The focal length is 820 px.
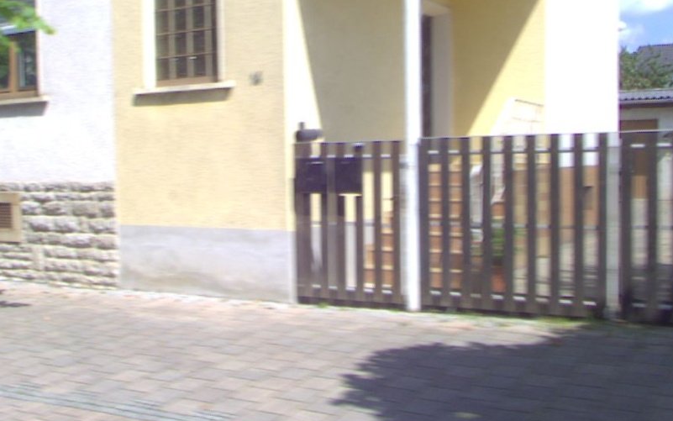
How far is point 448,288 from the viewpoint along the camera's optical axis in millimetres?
7727

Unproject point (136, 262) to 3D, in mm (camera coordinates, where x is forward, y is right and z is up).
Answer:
(9363, -2316, -578)

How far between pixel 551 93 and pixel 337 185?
4.90 meters

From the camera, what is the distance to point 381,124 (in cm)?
1019

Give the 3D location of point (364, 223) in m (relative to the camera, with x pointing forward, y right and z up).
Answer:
(8.04, 0.25, -0.12)

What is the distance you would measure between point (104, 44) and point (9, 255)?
2.97m

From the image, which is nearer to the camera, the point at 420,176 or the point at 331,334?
the point at 331,334

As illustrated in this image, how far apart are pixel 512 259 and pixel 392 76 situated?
147 inches

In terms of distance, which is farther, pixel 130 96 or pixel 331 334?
pixel 130 96

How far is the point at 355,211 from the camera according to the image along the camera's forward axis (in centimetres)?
961

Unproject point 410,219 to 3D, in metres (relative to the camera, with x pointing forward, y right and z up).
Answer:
(7.85, 0.68, -0.09)

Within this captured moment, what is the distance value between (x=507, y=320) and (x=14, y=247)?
6270 mm

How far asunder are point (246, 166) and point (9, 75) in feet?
14.6

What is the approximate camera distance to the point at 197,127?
886 cm

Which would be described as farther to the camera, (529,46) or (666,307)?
(529,46)

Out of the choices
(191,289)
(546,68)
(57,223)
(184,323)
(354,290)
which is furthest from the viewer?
(546,68)

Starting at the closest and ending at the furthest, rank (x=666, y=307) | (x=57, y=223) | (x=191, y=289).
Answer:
(x=666, y=307), (x=191, y=289), (x=57, y=223)

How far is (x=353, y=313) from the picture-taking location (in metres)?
7.89

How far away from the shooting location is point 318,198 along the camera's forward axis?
885 centimetres

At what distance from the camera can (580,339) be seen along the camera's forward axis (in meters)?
6.78

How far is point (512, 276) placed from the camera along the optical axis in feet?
24.4

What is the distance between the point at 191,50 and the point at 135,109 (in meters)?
0.95

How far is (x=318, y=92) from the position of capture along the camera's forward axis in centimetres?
879
